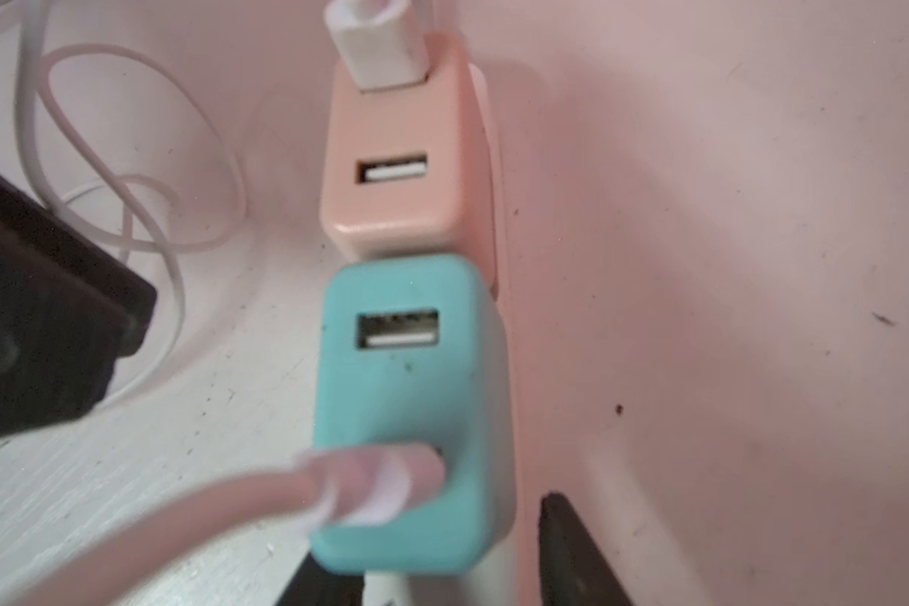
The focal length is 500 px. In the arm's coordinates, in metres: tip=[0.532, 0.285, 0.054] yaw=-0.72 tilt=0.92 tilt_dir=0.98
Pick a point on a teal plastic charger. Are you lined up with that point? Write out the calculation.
Teal plastic charger: pixel (409, 408)
Where the gripper would land if lowered vertically: (460, 523)
Offset right in the picture ~ -0.004 m
Offset up in the picture ~ 0.015 m
Picture right, in the arm's axes = (cos(yaw), sin(yaw)) = (cos(-0.72), sin(-0.72)) = (0.752, -0.659)
Picture up, in the arm's axes = (-sin(yaw), cos(yaw)) = (0.659, 0.752)
Move = offset right * picture right + offset up * picture up = -0.004 * (0.752, -0.659) + 0.015 * (0.659, 0.752) = (0.007, 0.014) m
Goal = tip + move = (0.532, 0.285) + (0.007, 0.014) = (0.539, 0.299) m
Distance to move = sqrt(0.007**2 + 0.014**2) = 0.016 m
Lined up (within 0.02 m)? 0.016 < 0.02, so yes
